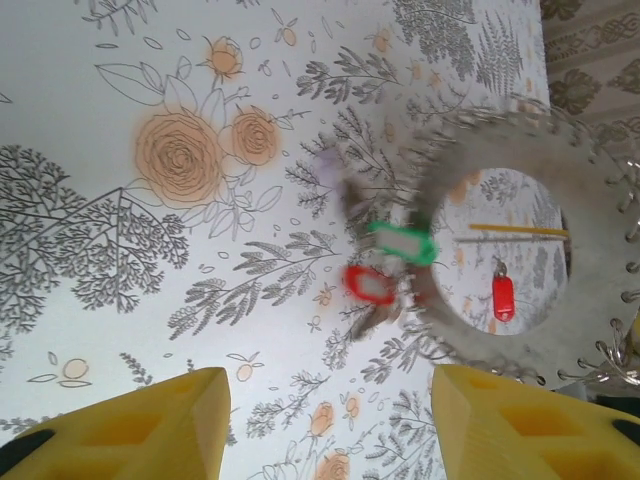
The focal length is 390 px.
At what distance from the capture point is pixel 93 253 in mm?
143

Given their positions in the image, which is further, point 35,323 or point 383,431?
point 383,431

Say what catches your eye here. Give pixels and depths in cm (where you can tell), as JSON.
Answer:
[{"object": "keyring", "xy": [503, 298]}, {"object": "red key", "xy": [370, 285], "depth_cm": 24.4}, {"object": "green key", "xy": [400, 243]}]

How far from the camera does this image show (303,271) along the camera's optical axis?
217 millimetres

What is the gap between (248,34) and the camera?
0.19m

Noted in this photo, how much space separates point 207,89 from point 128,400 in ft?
0.48

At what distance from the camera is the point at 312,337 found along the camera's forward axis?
221 millimetres

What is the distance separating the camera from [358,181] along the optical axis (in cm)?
25.4

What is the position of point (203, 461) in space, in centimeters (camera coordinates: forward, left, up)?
(7.5, 2.3, -4.3)

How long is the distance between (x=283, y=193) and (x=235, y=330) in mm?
75

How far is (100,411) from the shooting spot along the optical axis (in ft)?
0.23

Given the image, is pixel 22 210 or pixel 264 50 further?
pixel 264 50

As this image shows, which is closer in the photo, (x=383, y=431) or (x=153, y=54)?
(x=153, y=54)

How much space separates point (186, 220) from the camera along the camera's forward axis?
169 millimetres

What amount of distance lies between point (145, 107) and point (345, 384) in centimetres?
18.6

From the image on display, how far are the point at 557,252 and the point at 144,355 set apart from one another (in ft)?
2.02

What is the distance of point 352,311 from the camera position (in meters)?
0.25

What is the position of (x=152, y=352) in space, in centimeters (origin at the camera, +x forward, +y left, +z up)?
(15.7, 6.9, -4.5)
